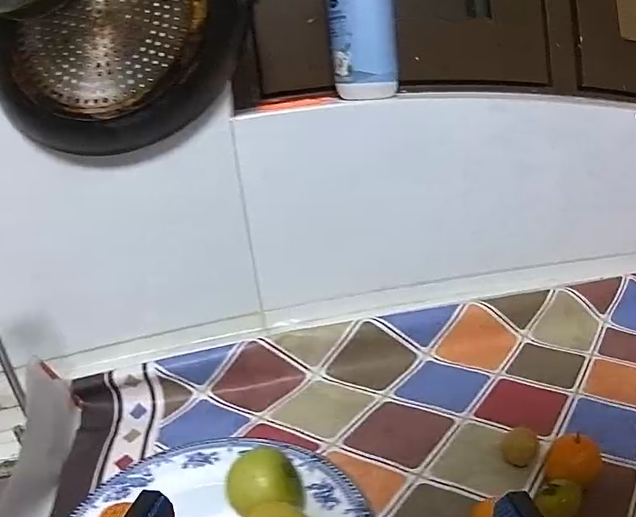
which is deeper pixel <524, 288> or pixel <72, 410>
Pixel <524, 288>
Please determine whether pixel <508, 409> is closer to the camera than pixel <463, 179>.
Yep
Please compute the straight-line distance between pixel <508, 409> and pixel <72, 410>.
Approximately 400 mm
Say whether pixel <527, 146> is located less than 200 mm from the camera that shot this.
Nope
What's the spatial distance between pixel <360, 345> and pixel <463, 179>?
Approximately 195 mm
If I'm looking through this camera, how far away is pixel <360, 345>?
Approximately 465 mm
What's the camera depth reading for pixel <600, 349>?
Approximately 449 mm
